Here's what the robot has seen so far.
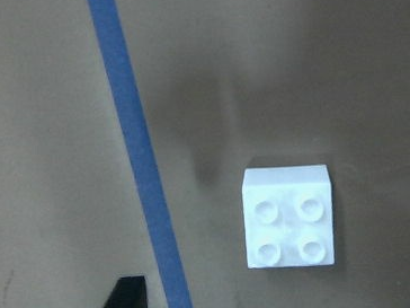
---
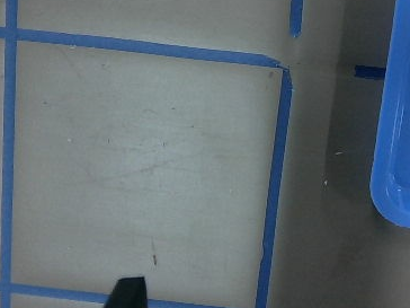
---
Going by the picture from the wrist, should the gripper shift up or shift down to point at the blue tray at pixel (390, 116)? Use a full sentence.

To point straight at the blue tray at pixel (390, 116), the robot's hand shifts in its camera picture up.

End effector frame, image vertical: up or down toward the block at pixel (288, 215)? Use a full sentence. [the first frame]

Seen from the hand camera, aiming at the block at pixel (288, 215) calls for a shift up.

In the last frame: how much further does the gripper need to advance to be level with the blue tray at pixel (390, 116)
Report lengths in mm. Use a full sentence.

Counting only the direction the gripper points, the blue tray at pixel (390, 116) is ahead of the jaw tips by 263 mm.

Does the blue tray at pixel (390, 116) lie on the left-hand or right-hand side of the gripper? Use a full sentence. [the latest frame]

To center on the blue tray at pixel (390, 116), the arm must translate right.

